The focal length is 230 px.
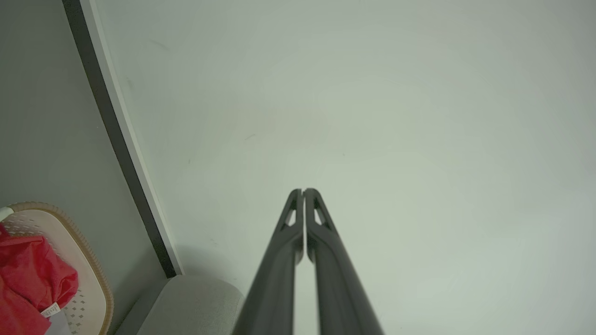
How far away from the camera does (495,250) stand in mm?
733

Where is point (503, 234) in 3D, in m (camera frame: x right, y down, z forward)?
(0.654, 0.180, 0.699)

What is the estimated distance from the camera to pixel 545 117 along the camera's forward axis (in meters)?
0.523

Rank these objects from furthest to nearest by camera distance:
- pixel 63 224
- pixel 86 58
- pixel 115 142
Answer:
pixel 115 142, pixel 86 58, pixel 63 224

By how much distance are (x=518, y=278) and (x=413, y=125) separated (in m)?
0.753

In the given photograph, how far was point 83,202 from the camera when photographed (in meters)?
0.501

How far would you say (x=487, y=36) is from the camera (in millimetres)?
455

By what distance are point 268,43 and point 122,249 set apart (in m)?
0.670

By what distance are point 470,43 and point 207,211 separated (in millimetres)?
787

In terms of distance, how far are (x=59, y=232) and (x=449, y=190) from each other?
0.861m

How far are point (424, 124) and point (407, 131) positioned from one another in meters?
0.043

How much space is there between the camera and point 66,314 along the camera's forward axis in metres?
0.393

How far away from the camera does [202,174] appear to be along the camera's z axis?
0.628 meters

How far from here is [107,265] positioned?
0.568m

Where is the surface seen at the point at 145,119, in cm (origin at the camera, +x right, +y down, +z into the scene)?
(-38.2, -14.6, 55.5)

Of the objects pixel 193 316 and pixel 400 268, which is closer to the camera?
pixel 193 316

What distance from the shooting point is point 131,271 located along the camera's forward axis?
0.658m

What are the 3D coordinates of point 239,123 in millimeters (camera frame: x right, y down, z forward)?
(-145, -133, 557)

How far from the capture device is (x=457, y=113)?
0.534 m

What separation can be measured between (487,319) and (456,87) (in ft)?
3.334

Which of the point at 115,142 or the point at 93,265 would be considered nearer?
the point at 93,265

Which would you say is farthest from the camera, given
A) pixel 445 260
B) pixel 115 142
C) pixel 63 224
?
pixel 445 260
